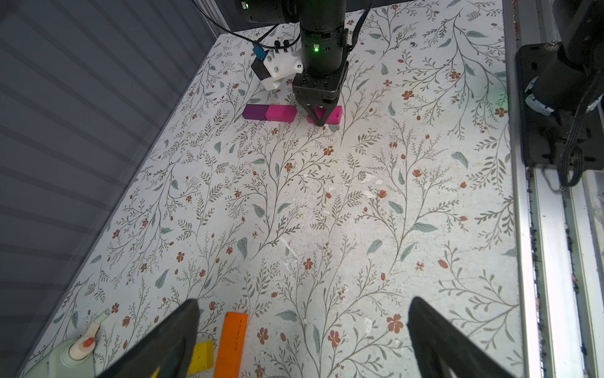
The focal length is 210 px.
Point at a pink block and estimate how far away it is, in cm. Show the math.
Position in the image: (282, 113)
Endpoints: (266, 112), (296, 114)
Apparent size = sqrt((296 - 266)^2 + (114 - 112)^2) = 30 px
Physical size: about 6.2 cm
Distance = focal length * physical size / apparent size = 210 * 6.2 / 30 = 43.4 cm
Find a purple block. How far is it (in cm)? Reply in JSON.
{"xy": [254, 112], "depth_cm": 44.3}
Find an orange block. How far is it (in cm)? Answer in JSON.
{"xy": [236, 320], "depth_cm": 28.6}
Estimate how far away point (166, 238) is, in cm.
39.8
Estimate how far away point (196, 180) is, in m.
0.436
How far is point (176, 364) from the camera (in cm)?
8.1
